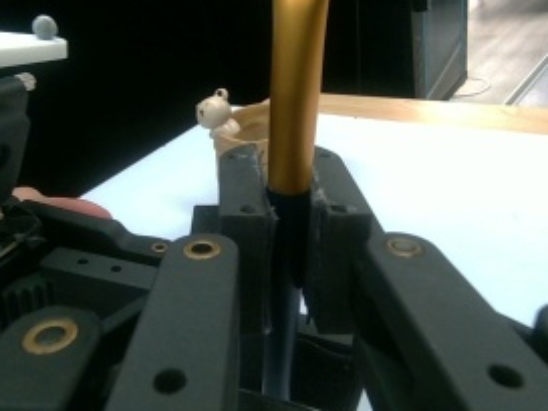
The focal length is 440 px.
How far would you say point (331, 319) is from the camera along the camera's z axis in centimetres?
8.3

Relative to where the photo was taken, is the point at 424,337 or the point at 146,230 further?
the point at 146,230

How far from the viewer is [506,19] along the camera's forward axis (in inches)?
116.35

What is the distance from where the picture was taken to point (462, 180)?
354mm

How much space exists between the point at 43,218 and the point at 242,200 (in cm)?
8.5

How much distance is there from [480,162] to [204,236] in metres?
0.35

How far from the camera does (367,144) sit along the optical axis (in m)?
0.43

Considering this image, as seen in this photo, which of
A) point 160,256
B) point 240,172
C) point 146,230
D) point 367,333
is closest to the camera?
point 367,333

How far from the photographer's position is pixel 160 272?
6.7cm

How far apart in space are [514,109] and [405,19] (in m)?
1.09

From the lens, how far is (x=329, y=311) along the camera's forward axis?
8.3 cm

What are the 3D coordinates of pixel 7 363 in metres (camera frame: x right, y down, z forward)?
(-0.032, 0.019, 0.050)

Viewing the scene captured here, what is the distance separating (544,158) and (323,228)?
0.34 metres

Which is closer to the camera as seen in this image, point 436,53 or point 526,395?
point 526,395

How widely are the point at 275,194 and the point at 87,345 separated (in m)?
0.05

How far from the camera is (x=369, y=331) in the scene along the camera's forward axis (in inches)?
2.94

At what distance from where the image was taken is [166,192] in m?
0.44

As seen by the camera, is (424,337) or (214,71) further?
(214,71)

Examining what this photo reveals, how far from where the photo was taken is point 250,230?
8.0 centimetres

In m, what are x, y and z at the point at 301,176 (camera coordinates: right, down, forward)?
(0.005, -0.006, 0.088)

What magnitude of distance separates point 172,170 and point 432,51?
57.15 inches

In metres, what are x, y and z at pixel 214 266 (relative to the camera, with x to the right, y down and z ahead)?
(-0.010, 0.010, 0.069)

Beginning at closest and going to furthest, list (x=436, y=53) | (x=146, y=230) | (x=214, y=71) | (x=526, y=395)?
(x=526, y=395), (x=146, y=230), (x=214, y=71), (x=436, y=53)
